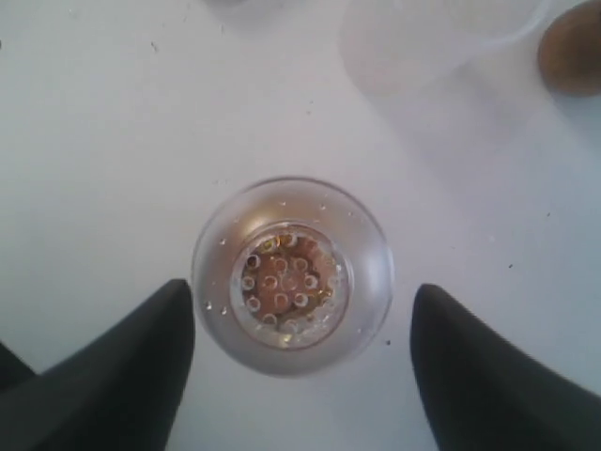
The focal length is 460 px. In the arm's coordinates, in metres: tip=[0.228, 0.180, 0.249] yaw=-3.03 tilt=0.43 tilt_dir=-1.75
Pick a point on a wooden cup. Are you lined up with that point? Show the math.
Wooden cup: at (570, 52)
Spot straight below the gripper: (253, 264)
Offset right in the image: about 0.236 m
Offset up in the image: about 0.169 m
Image right, in the arm's axes = (cos(yaw), sin(yaw)) = (cos(-3.03), sin(-3.03)) = (-0.994, -0.111)
Image up, in the arm's axes = (-sin(yaw), cos(yaw)) = (0.111, -0.994)
Move = offset right * image right + offset up * image up = 0.236 * (-0.994, -0.111) + 0.169 * (0.111, -0.994) = (-0.216, -0.194) m
New position = tip + move = (0.228, 0.180) + (-0.216, -0.194) = (0.012, -0.014) m
Length of the move = sqrt((-0.216)^2 + (-0.194)^2) = 0.290 m
Lined up (within 0.02 m)? 0.290 >= 0.02, so no
